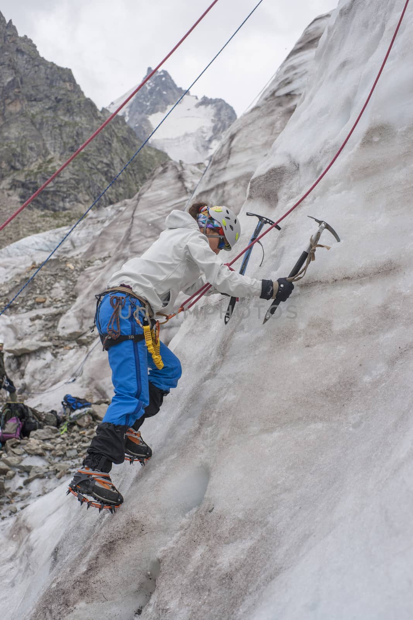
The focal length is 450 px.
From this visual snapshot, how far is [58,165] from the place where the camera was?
47.6m

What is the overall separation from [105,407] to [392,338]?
561cm

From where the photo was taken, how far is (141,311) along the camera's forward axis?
2.87m

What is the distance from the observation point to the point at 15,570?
341 cm

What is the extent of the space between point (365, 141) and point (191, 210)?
4.53 ft

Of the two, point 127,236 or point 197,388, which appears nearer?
point 197,388

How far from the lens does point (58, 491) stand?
4.15 metres

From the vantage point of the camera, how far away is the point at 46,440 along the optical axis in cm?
623

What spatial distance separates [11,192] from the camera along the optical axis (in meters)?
44.1

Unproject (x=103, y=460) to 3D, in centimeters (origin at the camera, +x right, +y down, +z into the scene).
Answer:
(-59, 86, 258)

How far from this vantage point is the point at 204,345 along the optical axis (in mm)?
3947

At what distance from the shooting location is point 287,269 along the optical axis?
3.33 meters

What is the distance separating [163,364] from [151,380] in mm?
150

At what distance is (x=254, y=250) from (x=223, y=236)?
92 cm

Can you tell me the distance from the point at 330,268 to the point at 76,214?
115 feet

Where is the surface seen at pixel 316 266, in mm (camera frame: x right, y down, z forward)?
(753, -295, 3076)

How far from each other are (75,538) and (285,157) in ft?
12.7

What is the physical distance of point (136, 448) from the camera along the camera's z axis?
3104 millimetres

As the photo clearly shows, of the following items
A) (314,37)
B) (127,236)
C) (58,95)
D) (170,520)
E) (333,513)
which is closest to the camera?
(333,513)

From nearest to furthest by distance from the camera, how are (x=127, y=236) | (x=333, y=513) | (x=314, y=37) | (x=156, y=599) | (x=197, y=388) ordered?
1. (x=333, y=513)
2. (x=156, y=599)
3. (x=197, y=388)
4. (x=314, y=37)
5. (x=127, y=236)

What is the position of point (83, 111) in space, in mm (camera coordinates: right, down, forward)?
(-15978, -25670, 58281)

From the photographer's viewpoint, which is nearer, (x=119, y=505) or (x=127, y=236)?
(x=119, y=505)

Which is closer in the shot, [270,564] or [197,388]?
[270,564]
